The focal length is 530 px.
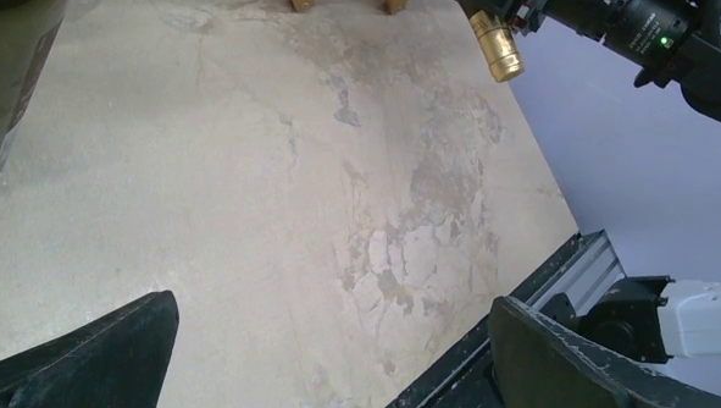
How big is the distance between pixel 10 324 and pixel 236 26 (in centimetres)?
30.1

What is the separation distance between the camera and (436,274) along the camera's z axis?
53.1cm

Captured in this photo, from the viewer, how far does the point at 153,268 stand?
1.143ft

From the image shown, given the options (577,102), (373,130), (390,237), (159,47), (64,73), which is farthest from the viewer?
(577,102)

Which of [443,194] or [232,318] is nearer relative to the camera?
[232,318]

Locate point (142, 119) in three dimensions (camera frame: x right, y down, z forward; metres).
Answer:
(-0.158, -0.061, 0.380)

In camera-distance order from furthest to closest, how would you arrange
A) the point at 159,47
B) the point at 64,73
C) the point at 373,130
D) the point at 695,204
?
1. the point at 695,204
2. the point at 373,130
3. the point at 159,47
4. the point at 64,73

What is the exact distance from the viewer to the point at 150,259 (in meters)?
0.35

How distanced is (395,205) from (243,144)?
0.17m

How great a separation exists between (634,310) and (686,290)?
0.05 m

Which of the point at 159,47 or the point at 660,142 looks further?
the point at 660,142

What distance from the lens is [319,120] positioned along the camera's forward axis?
49.7 cm

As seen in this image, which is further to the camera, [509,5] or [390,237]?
[390,237]

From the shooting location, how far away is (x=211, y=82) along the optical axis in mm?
431

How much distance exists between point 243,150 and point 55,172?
0.463 feet

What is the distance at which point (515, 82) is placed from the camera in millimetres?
825

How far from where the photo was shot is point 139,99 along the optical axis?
1.258 ft

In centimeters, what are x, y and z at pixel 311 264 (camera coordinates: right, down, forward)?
(-4.0, 5.0, 43.4)

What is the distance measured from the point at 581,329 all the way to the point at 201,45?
0.44m

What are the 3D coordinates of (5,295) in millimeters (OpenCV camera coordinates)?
(-198, 51, 289)

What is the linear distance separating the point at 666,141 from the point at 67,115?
2.325 ft

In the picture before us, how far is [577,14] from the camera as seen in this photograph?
0.43 meters

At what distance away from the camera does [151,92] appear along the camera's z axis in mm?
392
